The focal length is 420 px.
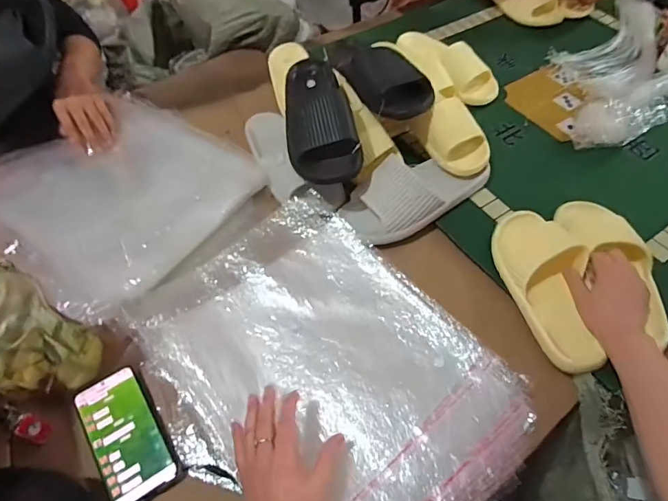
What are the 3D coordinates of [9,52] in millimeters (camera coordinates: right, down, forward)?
(-494, -298, 730)

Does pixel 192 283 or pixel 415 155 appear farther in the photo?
pixel 415 155

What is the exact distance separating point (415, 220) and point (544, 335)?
248 millimetres

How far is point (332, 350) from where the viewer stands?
549 mm

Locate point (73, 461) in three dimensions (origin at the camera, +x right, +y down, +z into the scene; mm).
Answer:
(-305, 251, 501)

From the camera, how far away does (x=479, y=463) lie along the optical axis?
0.447 metres

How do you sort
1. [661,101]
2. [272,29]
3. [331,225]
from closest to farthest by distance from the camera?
1. [331,225]
2. [661,101]
3. [272,29]

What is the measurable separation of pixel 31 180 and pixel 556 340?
824 mm

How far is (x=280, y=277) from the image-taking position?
616 millimetres

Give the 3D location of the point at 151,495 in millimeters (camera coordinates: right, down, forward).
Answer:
(-202, 275, 461)

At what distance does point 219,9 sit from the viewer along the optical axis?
0.968 m

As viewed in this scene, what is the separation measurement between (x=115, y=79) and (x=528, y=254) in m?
1.027

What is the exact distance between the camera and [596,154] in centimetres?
75.1

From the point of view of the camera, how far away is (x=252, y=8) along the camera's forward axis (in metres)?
0.964

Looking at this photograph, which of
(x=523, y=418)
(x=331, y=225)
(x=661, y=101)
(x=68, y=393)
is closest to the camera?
(x=523, y=418)

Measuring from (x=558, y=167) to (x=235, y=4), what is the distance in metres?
0.746

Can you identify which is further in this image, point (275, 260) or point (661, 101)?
point (661, 101)

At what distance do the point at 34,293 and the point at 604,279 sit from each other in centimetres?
66.8

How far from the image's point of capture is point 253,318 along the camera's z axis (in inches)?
22.75

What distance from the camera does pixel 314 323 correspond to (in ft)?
1.883

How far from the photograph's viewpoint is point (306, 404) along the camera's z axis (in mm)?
502

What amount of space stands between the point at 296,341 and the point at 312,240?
0.158 metres
